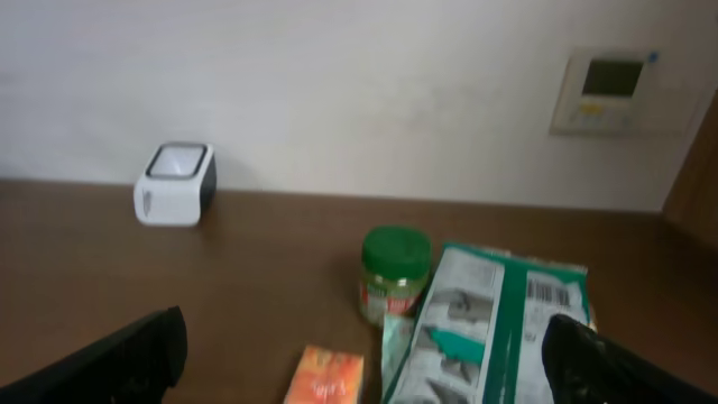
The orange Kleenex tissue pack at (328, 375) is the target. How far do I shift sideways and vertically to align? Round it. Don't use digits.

two centimetres to the left, sixteen centimetres down

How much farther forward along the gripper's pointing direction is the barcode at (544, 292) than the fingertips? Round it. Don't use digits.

nineteen centimetres

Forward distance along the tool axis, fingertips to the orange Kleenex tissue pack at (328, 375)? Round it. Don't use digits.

twelve centimetres

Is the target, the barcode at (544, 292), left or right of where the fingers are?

right

